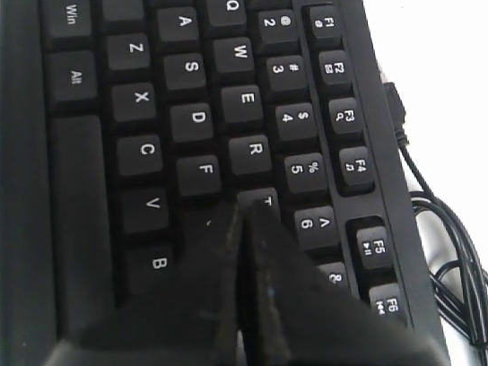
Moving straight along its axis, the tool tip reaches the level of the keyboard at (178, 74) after 5.6 cm.
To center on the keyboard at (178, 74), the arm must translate left.
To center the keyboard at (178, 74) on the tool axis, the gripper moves 2.3 cm left and 3.8 cm up.
